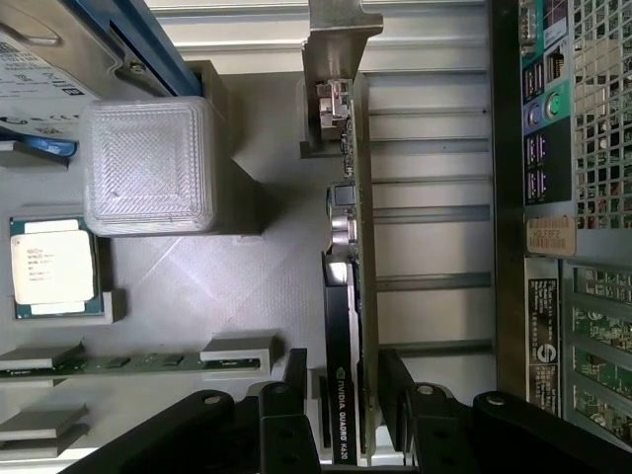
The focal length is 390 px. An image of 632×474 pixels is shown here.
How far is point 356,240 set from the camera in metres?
0.143

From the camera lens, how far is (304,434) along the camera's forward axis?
8.6 centimetres

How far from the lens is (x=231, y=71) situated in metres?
0.223

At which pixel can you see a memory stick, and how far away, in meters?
(118, 363), 0.211 meters

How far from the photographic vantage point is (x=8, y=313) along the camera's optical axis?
218 mm

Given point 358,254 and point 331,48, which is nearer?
point 331,48

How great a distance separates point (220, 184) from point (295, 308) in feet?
0.480

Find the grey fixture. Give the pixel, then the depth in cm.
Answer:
(198, 287), 21.9 cm

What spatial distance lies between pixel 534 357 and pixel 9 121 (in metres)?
0.283

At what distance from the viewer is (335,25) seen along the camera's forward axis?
0.100 metres

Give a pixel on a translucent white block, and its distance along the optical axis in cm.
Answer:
(149, 163), 7.9 cm

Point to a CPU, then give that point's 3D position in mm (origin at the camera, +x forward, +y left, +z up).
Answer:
[54, 263], at (203, 138, -12)

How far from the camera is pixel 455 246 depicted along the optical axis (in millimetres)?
226

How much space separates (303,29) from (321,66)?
0.118 meters

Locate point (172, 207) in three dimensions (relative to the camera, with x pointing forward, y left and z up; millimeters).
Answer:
(80, 30, 7)

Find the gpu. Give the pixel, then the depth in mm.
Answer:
[341, 326], 145 mm

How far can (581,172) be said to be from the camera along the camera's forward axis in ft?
0.530

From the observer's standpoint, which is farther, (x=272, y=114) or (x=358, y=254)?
(x=272, y=114)

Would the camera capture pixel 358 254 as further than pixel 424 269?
No

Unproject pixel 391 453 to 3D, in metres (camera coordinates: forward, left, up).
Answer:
(0.227, -0.044, -0.125)

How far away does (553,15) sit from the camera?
17.4 cm

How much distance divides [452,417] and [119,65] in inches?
5.69
